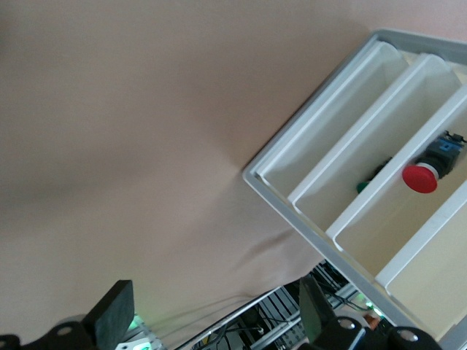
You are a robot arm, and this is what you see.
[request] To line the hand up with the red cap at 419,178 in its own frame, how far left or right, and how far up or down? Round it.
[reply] right 22 centimetres, then up 5 centimetres
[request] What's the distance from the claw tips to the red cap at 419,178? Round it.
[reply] 27 centimetres
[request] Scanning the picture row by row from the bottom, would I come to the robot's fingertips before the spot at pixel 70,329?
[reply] no
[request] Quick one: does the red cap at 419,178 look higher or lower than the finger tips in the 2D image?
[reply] higher
